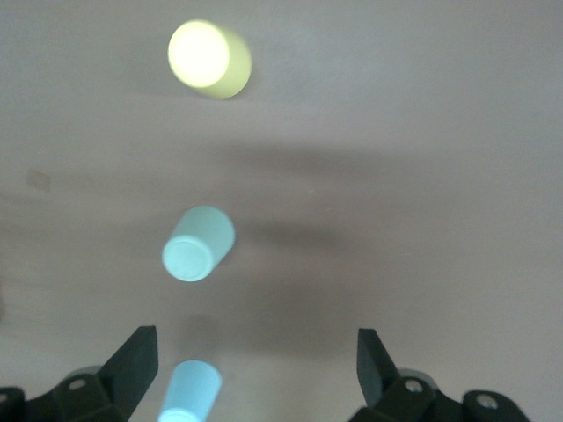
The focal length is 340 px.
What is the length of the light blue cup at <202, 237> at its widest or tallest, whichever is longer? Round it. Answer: 0.10 m
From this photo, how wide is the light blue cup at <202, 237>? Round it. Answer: 0.06 m
